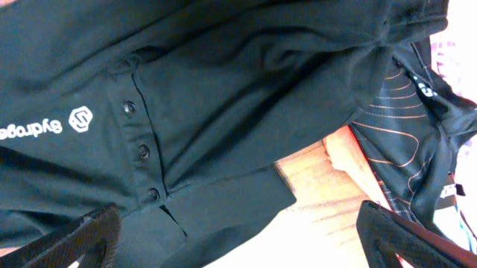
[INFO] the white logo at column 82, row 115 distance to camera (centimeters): 22.4
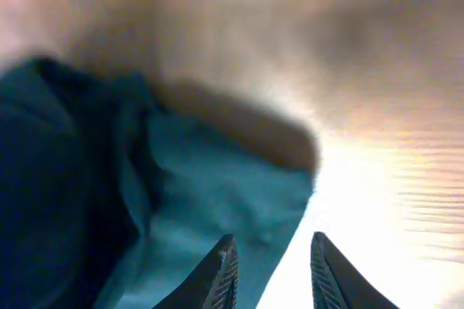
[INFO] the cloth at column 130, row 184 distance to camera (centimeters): 20.8
